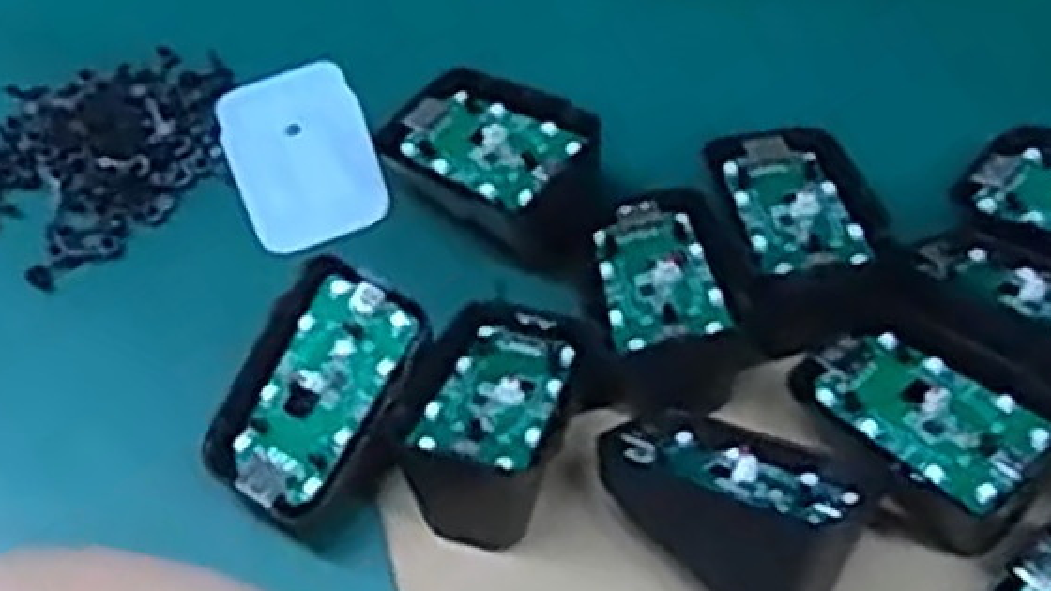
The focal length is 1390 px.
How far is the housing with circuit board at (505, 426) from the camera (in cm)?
38.6
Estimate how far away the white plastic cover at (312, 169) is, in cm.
46.6
